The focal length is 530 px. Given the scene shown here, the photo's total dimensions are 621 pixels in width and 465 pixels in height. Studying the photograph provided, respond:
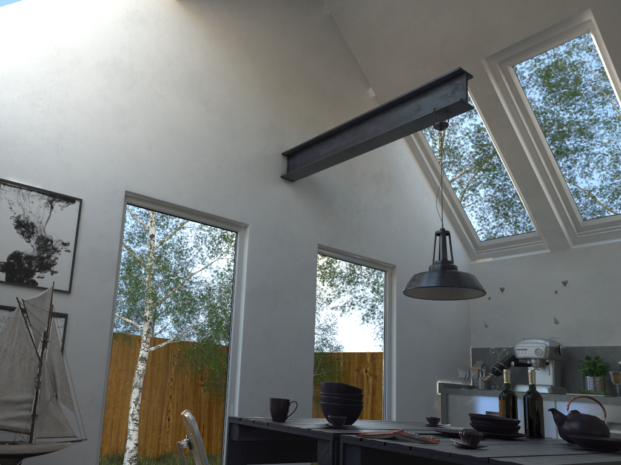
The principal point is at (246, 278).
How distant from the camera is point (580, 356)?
4.56 meters

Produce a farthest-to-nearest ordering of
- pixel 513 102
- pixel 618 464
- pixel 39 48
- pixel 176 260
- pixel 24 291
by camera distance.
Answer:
pixel 513 102, pixel 176 260, pixel 39 48, pixel 24 291, pixel 618 464

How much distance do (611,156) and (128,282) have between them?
3936 mm

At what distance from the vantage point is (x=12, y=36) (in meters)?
3.11

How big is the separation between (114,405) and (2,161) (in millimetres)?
1576

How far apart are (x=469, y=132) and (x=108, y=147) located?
131 inches

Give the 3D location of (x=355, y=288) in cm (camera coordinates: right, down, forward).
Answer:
(97, 9, 464)

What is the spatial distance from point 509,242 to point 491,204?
0.43 metres

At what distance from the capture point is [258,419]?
2696 millimetres

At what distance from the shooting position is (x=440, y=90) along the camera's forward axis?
312 centimetres

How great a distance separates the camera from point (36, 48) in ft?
10.4

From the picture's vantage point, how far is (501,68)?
4332 mm

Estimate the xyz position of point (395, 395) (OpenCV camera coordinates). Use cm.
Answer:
(131, 104, 466)

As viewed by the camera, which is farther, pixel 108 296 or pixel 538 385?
pixel 538 385

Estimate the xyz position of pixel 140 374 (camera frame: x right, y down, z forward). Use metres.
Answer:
(-0.67, 0.62, 3.40)

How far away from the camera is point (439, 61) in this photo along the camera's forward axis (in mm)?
4468

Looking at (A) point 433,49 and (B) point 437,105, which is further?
(A) point 433,49

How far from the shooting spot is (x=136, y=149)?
3.48 meters

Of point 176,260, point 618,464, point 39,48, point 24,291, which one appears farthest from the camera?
point 176,260

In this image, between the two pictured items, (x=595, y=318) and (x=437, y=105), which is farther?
(x=595, y=318)

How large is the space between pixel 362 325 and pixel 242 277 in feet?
4.37

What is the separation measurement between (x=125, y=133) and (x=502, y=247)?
12.8 ft

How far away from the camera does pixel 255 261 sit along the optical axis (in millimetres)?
3936
